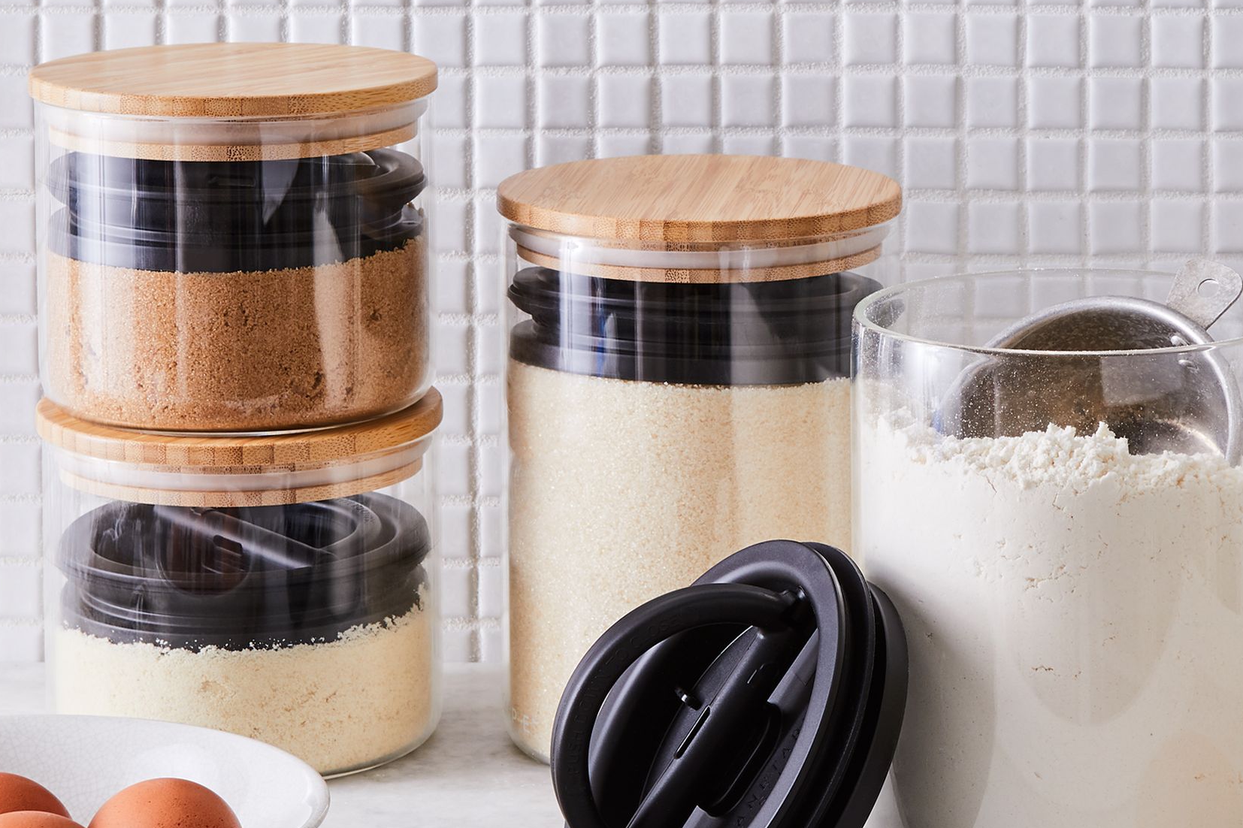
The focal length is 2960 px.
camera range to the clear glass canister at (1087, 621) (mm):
783
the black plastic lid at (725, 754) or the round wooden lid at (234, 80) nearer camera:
black plastic lid
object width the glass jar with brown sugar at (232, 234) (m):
0.118
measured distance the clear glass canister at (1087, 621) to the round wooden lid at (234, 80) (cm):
32.5
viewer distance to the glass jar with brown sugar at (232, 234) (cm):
89.8
